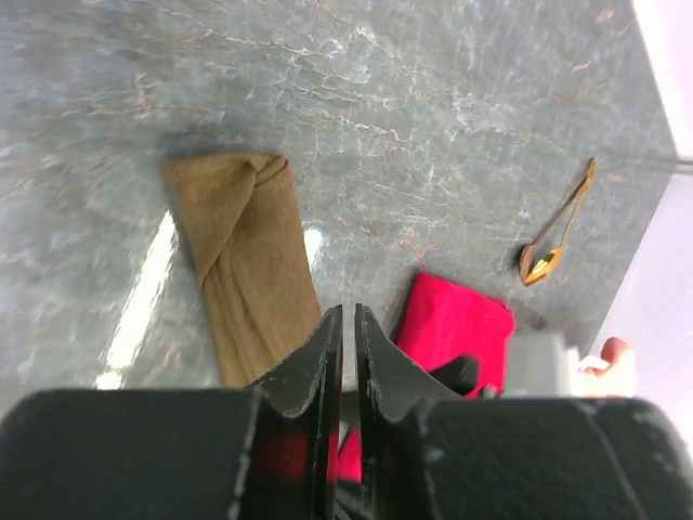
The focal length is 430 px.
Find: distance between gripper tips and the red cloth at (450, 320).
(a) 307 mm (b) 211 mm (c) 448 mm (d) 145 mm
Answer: (a)
